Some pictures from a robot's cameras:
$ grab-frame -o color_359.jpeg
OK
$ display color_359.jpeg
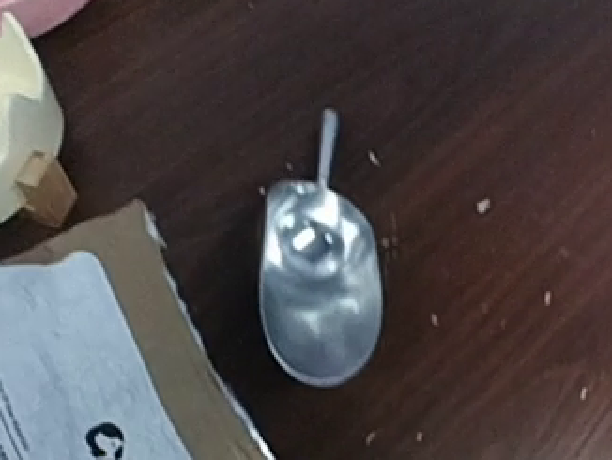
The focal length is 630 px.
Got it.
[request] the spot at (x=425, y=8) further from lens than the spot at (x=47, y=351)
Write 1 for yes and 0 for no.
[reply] 1
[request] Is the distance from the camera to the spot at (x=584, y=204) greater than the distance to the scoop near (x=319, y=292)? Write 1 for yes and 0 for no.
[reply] 1
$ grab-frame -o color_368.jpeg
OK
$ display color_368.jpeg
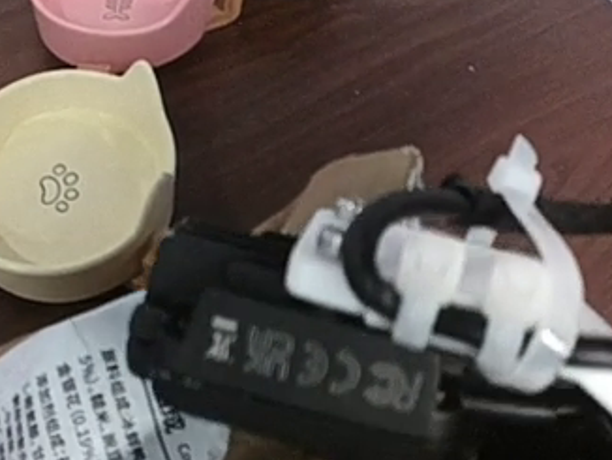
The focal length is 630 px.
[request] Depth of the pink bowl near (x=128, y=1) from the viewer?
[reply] 16.2 inches.
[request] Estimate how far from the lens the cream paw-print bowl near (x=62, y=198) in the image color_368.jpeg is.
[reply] 13.1 inches.
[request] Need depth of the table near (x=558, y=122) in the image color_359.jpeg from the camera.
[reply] 14.9 inches.
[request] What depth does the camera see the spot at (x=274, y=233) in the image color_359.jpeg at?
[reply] 11.7 inches.
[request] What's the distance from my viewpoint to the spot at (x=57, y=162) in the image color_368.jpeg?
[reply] 13.5 inches.
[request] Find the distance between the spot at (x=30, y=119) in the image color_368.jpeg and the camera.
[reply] 13.7 inches.
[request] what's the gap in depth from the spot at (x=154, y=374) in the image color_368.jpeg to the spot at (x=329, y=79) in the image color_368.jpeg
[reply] 14.0 inches.
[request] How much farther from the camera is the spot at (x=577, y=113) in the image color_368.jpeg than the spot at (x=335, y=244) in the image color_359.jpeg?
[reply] 6.8 inches.
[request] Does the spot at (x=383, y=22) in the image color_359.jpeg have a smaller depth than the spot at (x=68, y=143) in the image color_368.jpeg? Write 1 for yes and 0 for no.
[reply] 0
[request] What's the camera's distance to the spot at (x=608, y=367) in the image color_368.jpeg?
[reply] 2.9 inches.
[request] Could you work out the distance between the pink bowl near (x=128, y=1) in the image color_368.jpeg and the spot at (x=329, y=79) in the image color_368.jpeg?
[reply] 6.0 inches.
